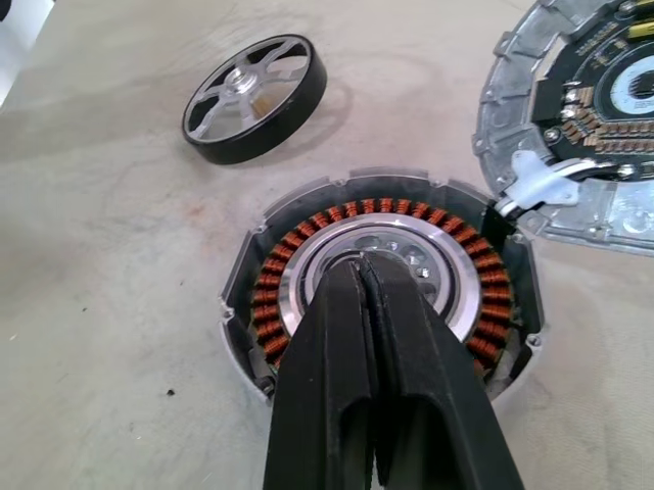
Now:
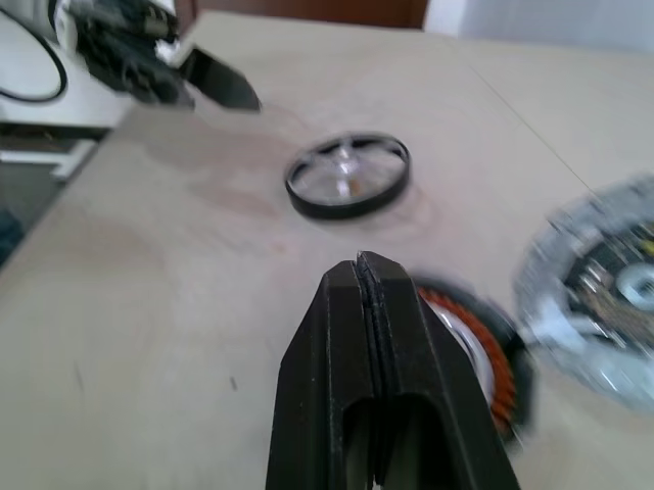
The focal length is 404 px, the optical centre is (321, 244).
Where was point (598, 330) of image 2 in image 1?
[591, 164]
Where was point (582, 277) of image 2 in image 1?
[552, 103]
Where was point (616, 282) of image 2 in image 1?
[598, 92]
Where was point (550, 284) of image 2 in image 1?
[515, 129]
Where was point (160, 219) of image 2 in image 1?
[53, 227]
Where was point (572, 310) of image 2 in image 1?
[553, 151]
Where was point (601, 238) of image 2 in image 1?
[563, 43]
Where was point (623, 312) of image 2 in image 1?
[617, 127]
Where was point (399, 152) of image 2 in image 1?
[301, 49]
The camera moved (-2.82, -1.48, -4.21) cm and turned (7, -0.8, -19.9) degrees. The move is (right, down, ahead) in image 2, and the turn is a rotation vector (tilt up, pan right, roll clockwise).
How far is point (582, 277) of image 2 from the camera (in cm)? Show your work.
Same point in image 1: (552, 103)
Lens distortion: small
Without the rotation = (552, 103) rotated by (-7, 0.8, 19.9) degrees = (580, 240)
Shift in y = 240 - 277 = -37 px
Pixels from centre = 240 - 244 = -4 px
Depth = (focal length * move down - pixels from centre * move ahead) / shift = (404 * (-1.48) - (-4) * (-4.21)) / (-37) = (-597.92 - 16.84) / (-37) = -614.76 / (-37) = 16.6 cm
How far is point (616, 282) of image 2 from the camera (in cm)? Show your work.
Same point in image 1: (598, 92)
Lens distortion: small
Without the rotation = (598, 92) rotated by (-7, 0.8, 19.9) degrees = (626, 245)
Shift in y = 245 - 282 = -37 px
Pixels from centre = 245 - 244 = 1 px
Depth = (focal length * move down - pixels from centre * move ahead) / shift = (404 * (-1.48) - 1 * (-4.21)) / (-37) = (-597.92 - (-4.21)) / (-37) = -593.71 / (-37) = 16.0 cm
